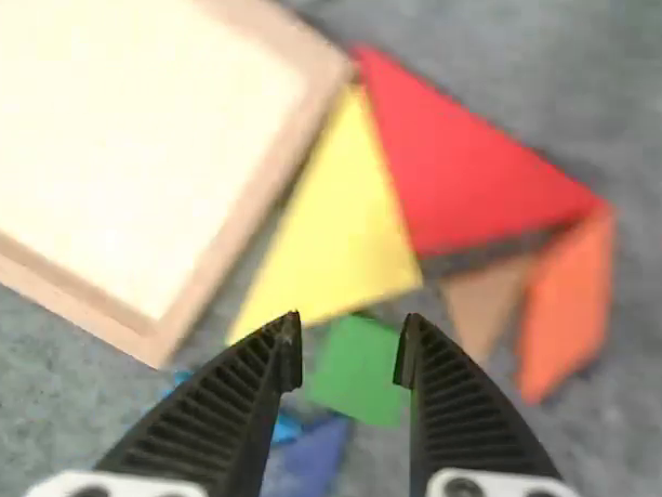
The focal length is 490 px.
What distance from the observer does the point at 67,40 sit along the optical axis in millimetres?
148

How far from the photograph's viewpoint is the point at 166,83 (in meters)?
0.153

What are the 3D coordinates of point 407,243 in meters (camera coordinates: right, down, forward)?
(0.026, -0.002, 0.166)

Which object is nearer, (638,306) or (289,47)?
(289,47)

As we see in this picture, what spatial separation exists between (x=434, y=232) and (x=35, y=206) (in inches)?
5.19

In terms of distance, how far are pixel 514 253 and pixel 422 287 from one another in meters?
0.034

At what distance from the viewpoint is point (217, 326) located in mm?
177

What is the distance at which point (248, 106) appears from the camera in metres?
0.155

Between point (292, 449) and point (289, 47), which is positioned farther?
point (292, 449)

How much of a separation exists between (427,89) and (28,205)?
0.134 m

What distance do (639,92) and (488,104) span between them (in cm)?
5.0

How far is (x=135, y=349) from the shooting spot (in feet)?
0.563

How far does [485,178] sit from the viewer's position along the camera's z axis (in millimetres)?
162

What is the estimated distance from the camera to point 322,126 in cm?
15.8

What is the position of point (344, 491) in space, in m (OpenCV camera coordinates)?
(0.005, 0.097, 0.198)

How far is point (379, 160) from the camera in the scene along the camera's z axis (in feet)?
0.522

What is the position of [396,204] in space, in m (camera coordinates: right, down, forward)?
(0.022, -0.015, 0.163)

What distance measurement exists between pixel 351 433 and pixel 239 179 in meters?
0.106

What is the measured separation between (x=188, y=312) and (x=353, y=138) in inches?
3.15

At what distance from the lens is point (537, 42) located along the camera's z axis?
0.156 meters
